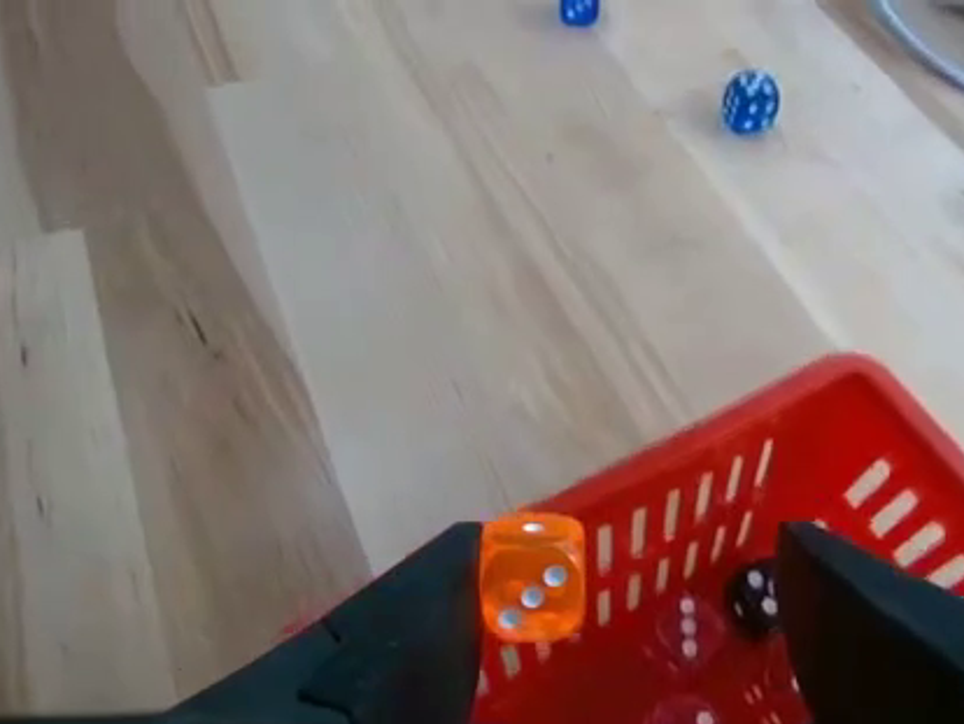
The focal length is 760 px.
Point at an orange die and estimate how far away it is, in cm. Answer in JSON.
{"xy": [534, 578], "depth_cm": 9.9}
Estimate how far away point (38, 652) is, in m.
0.156
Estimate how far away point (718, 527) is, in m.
0.155
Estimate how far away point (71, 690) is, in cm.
15.2
